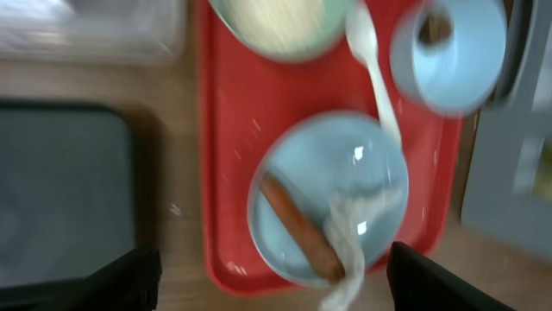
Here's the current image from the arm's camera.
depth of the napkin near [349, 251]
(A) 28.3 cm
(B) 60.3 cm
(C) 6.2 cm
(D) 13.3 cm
A
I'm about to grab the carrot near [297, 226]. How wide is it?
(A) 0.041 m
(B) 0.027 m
B
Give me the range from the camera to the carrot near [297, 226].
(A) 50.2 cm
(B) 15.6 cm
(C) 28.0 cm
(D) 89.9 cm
C
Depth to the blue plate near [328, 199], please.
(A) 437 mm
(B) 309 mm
B
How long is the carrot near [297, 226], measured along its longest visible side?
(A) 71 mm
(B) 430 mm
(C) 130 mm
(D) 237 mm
C
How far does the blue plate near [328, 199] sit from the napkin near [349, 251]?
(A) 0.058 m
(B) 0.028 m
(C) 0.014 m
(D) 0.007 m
A
